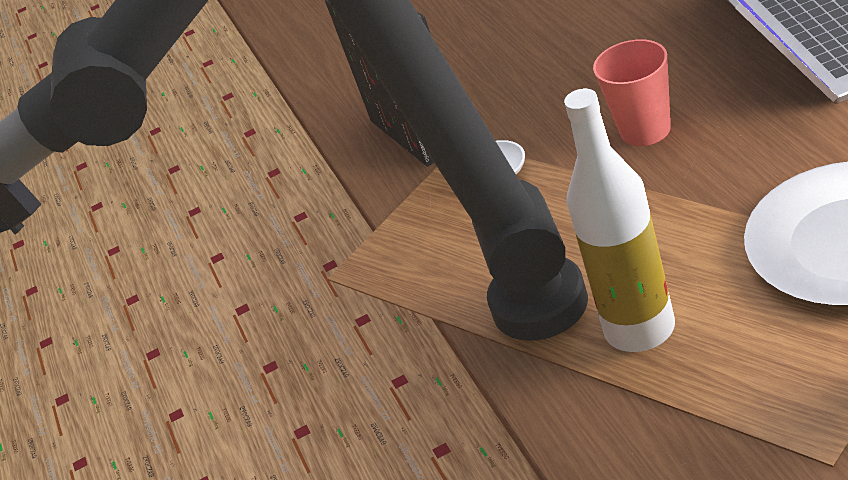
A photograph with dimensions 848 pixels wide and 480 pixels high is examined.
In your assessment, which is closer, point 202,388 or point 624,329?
point 624,329

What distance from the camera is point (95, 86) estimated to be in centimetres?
117.4

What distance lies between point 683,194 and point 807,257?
7.44 inches

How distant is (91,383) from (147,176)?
2.348 ft

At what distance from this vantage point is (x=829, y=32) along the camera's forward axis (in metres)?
1.722

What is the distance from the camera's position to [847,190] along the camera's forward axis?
150.2cm

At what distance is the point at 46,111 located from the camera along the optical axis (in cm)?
120.7

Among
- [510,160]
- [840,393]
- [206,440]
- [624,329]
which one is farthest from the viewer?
[206,440]

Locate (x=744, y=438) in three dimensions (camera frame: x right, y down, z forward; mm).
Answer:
(304, 189, 1305)

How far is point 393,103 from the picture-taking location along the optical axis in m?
1.745

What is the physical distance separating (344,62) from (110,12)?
33.48 inches

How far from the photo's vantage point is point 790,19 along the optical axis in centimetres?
176.4

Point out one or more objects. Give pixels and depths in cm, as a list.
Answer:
- cup (637, 98): 161.8 cm

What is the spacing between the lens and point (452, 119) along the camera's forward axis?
130.6 cm

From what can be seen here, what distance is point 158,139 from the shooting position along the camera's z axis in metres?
3.589

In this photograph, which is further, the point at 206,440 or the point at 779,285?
the point at 206,440

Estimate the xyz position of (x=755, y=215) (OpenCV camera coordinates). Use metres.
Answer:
(0.362, -0.027, 1.501)

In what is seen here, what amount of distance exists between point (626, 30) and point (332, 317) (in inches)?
46.70
